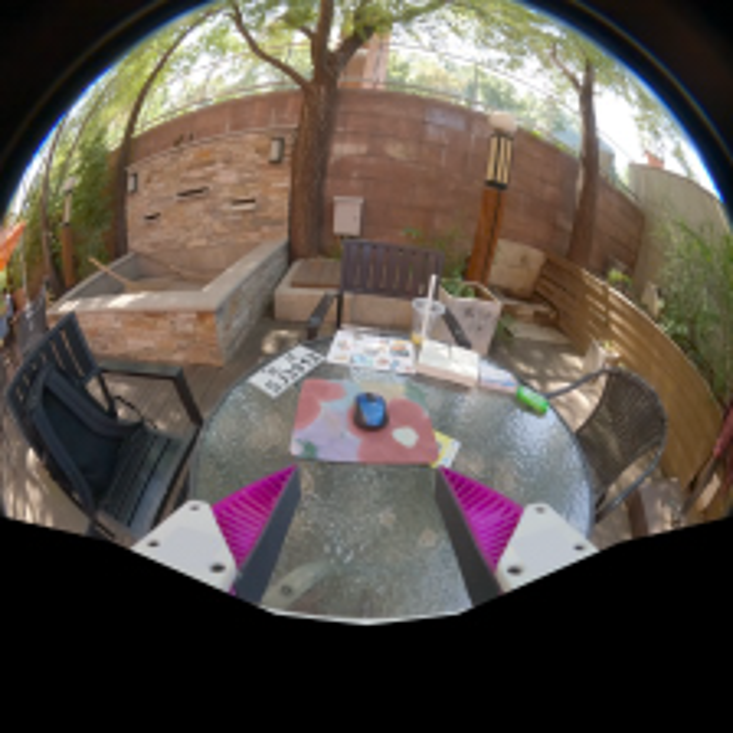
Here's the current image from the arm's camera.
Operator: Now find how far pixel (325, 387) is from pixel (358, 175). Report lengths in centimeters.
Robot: 311.6
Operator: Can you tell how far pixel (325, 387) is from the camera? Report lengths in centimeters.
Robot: 59.0
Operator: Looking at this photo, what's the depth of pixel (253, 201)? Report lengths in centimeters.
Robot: 266.0
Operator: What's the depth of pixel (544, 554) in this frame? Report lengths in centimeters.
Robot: 6.2
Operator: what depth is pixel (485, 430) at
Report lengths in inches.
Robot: 21.0
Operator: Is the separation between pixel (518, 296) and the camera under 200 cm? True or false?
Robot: false
